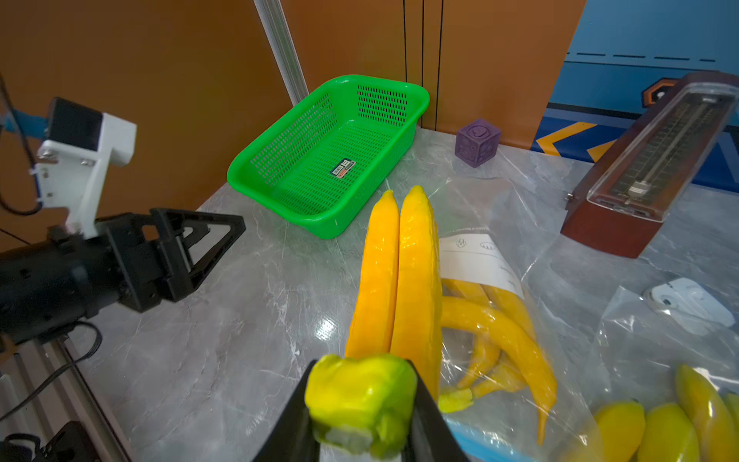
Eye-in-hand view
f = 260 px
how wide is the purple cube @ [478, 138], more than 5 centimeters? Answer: Yes.
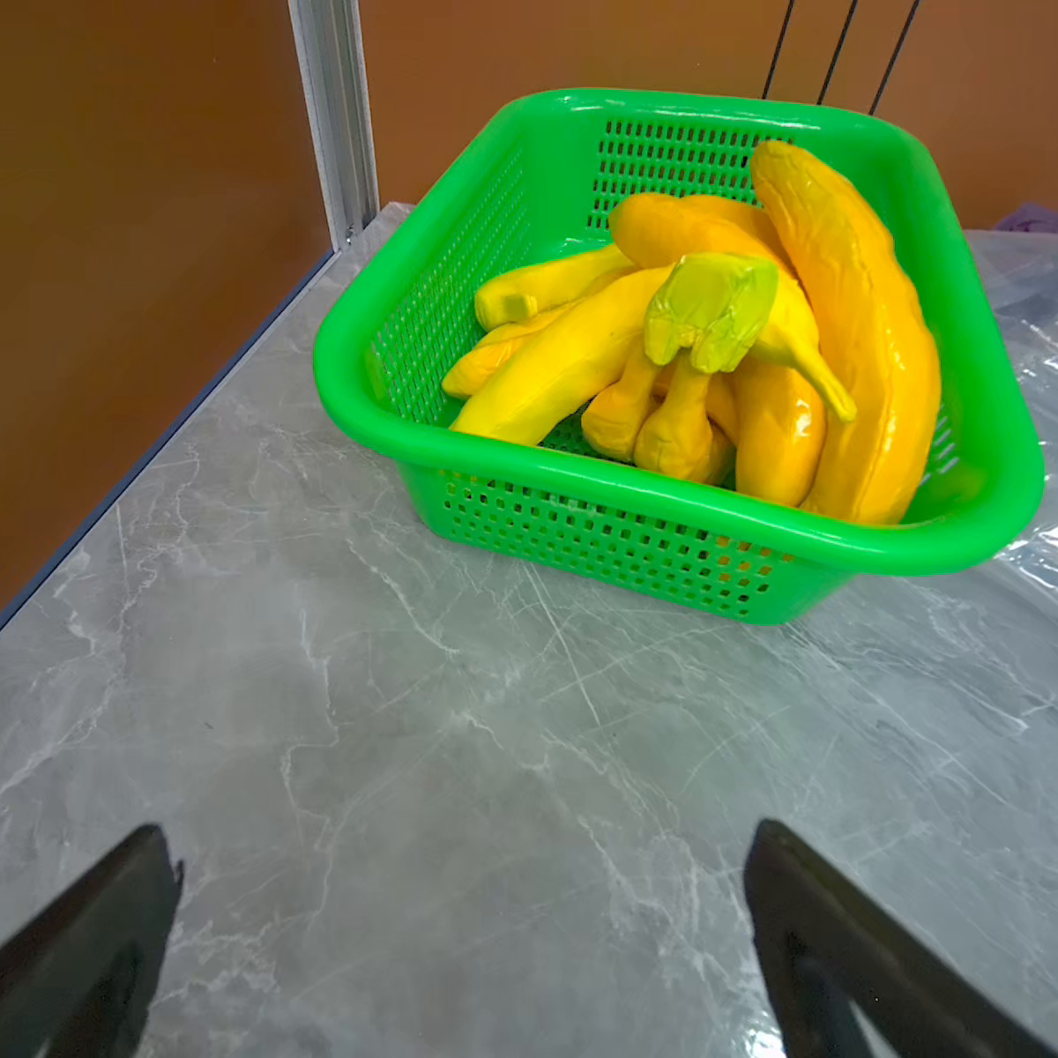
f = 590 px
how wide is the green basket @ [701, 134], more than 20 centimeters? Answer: Yes.
